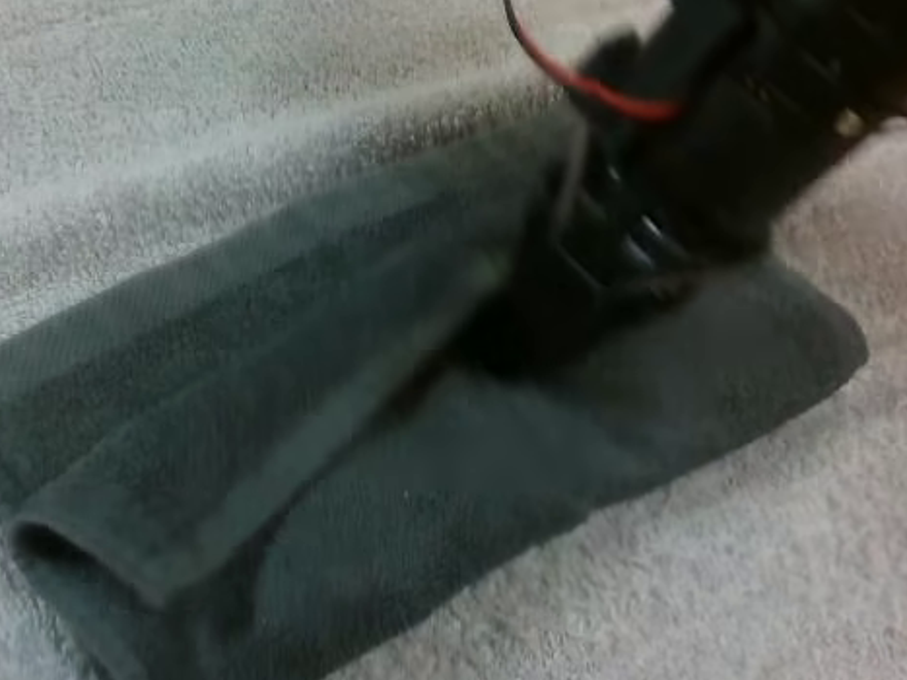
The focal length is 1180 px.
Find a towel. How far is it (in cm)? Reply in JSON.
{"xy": [245, 459], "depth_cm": 31.8}
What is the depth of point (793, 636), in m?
0.364
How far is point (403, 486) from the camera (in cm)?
33.6
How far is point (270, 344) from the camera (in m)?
0.338
